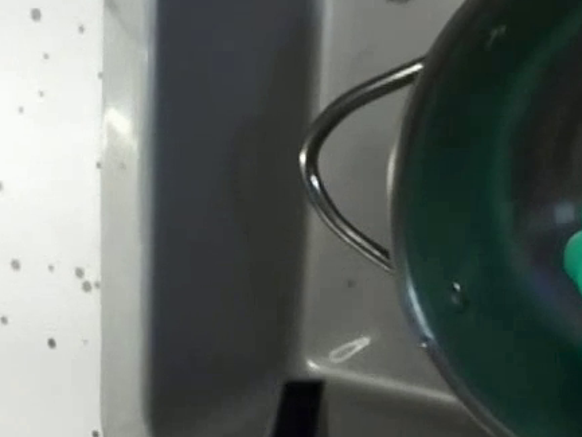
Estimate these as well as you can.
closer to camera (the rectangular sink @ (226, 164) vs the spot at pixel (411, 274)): spot at pixel (411, 274)
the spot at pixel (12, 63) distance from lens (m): 0.266
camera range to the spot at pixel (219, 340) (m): 0.275
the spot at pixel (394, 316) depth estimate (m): 0.287
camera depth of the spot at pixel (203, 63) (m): 0.256
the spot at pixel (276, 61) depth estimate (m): 0.279
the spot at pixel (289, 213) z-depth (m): 0.292
